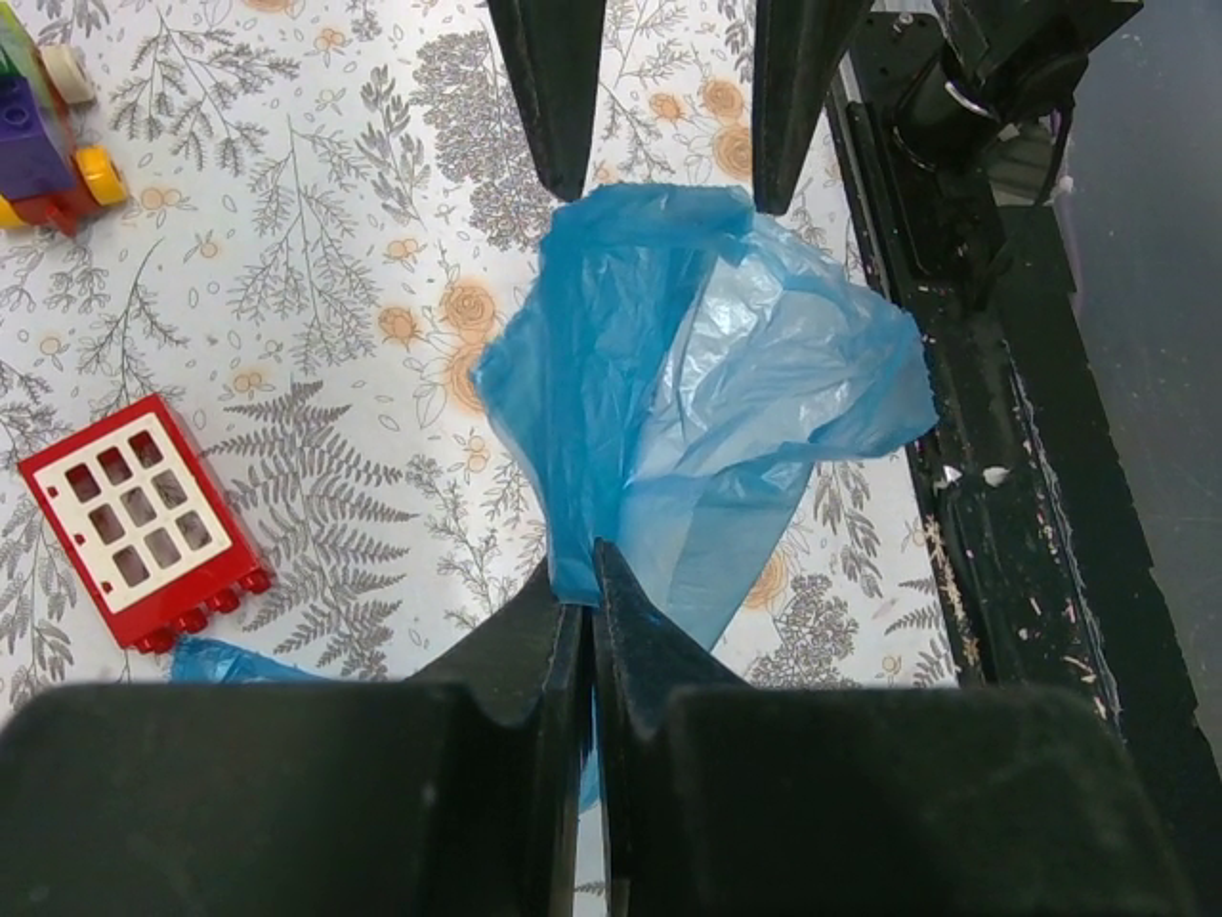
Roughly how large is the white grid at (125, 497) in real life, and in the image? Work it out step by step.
True span ≈ 7.2 cm
Edge pixels: (93, 441), (172, 579)
Apparent span = √((172 - 93)² + (579 - 441)²) = 159 px
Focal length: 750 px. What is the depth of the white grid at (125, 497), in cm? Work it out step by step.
Depth = focal length · true span / apparent span = 750 · 7.2 / 159 = 34.0 cm
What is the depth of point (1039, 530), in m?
0.436
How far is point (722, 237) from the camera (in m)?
0.155
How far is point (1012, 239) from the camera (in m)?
0.484
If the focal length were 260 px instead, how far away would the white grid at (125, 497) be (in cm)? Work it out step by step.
Depth = focal length · true span / apparent span = 260 · 7.2 / 159 = 11.8 cm
